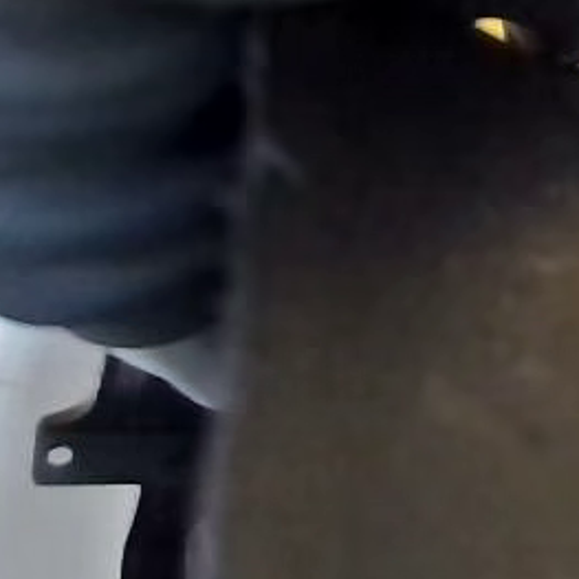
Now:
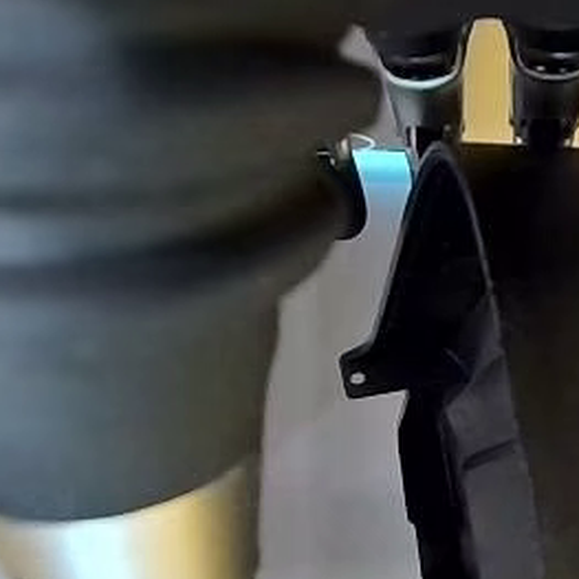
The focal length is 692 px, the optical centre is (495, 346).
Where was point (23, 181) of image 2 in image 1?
moved
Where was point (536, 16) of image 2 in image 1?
on the gripper
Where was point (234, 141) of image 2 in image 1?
on the gripper
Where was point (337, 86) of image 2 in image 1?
on the gripper
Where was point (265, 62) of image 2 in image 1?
on the gripper
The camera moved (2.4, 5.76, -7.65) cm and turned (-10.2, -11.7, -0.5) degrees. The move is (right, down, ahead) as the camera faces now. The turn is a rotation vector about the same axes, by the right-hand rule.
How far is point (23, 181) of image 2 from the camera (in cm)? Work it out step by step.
Same point in image 1: it moved, so can't triangulate
Depth ≈ 4.6 cm
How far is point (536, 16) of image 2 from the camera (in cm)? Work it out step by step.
Same point in image 1: it moves with the camera, so can't triangulate
Depth ≈ 8.9 cm
